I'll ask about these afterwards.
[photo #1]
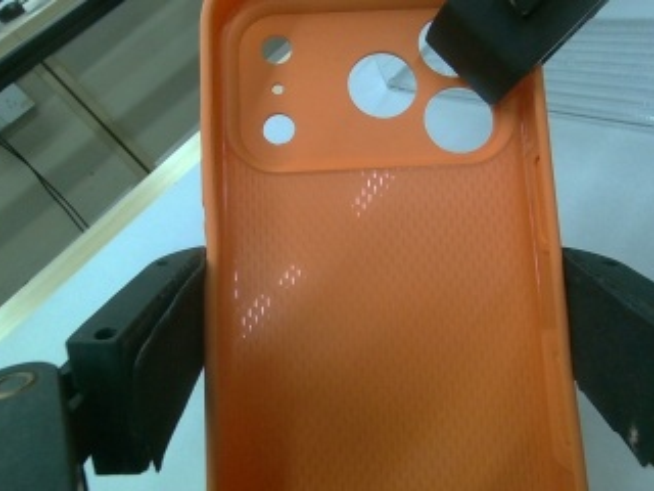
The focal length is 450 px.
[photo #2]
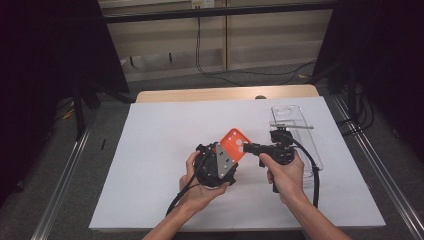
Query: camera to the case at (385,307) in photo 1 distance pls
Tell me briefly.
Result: Somewhere near 9.1cm.
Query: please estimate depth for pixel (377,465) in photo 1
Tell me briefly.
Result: Roughly 8.7cm from the viewpoint.
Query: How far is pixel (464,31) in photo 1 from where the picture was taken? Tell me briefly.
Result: 9.5cm, roughly.
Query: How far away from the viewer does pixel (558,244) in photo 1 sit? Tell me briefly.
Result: About 8.5cm.
